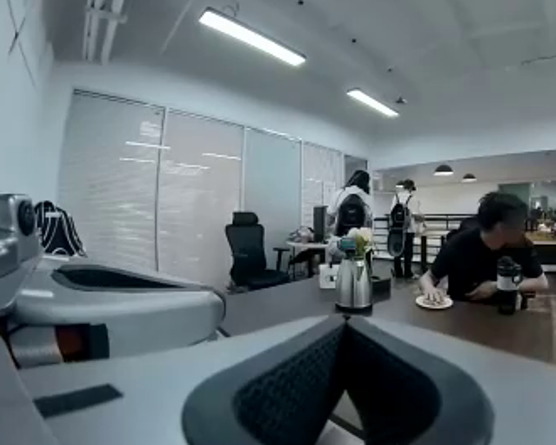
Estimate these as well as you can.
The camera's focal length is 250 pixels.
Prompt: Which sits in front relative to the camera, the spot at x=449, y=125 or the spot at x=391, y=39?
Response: spot at x=391, y=39

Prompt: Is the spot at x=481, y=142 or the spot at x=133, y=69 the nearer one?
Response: spot at x=133, y=69

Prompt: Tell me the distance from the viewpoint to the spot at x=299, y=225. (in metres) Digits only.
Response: 4.27

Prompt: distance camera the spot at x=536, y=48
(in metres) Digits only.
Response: 1.98

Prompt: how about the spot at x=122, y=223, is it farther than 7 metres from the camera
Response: no

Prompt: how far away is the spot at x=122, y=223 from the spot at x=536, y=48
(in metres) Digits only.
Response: 6.19

